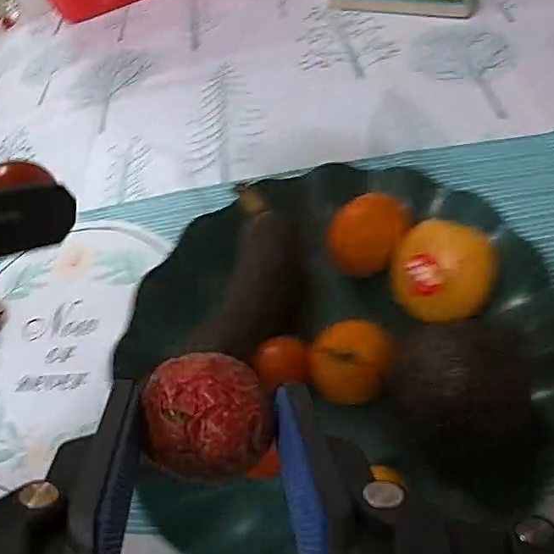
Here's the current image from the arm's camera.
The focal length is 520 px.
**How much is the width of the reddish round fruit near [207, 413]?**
0.026 metres.

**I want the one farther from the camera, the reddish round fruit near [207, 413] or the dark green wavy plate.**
The dark green wavy plate.

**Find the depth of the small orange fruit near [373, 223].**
0.250 metres.

